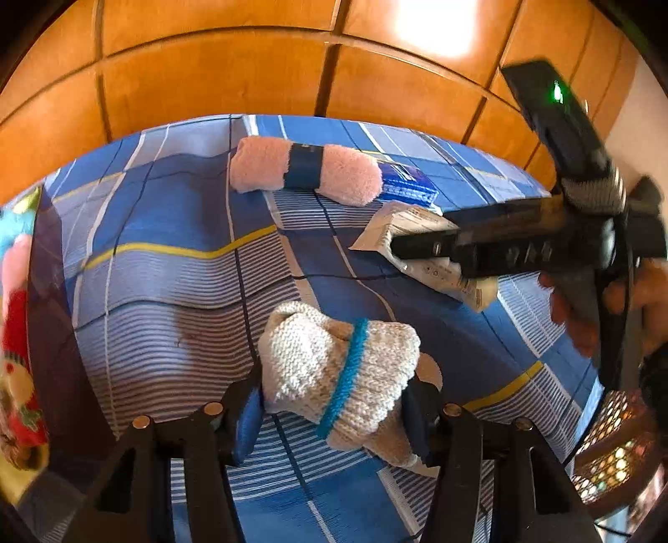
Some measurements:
I want the one farther from the camera, the checked bedsheet at (167, 259) or point (309, 93).
(A) point (309, 93) (B) the checked bedsheet at (167, 259)
Answer: A
Distance from camera: which is greater, point (199, 266) or point (327, 97)?
(A) point (199, 266) (B) point (327, 97)
Answer: B
depth from camera for point (343, 163)
(A) 1.942 m (B) 0.186 m (C) 0.888 m (D) 0.406 m
Answer: B
How far is point (145, 409) from where the picture was taken?
(A) 0.134 m (B) 0.091 m (C) 0.062 m
Answer: B
How far into the scene is point (193, 93), counting from the camera?
(A) 0.268 m (B) 0.056 m (C) 0.122 m (D) 0.025 m
Answer: A
what is distance between the checked bedsheet at (167, 259) and point (145, 409)
(A) 0.210 m (B) 0.449 m (C) 0.046 m (D) 0.098 m
Answer: D
